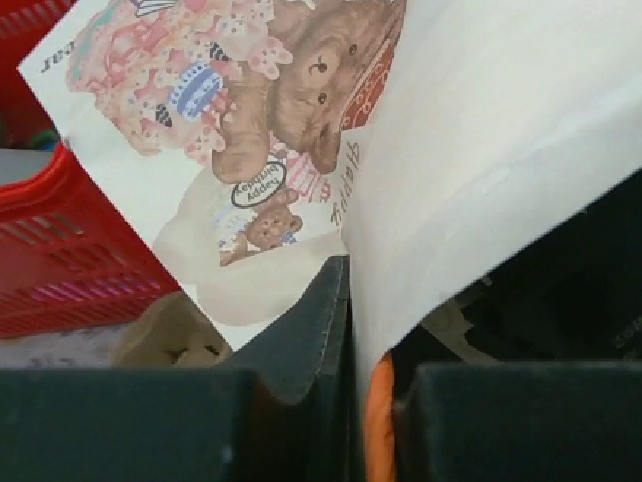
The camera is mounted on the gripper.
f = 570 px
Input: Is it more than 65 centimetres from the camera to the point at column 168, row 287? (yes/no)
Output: No
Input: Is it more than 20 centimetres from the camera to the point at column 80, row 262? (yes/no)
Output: Yes
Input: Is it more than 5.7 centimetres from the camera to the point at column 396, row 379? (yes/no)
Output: Yes
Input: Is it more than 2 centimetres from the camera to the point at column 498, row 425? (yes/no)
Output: Yes
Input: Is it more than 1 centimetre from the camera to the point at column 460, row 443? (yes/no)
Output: Yes
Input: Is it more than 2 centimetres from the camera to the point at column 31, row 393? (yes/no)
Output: Yes
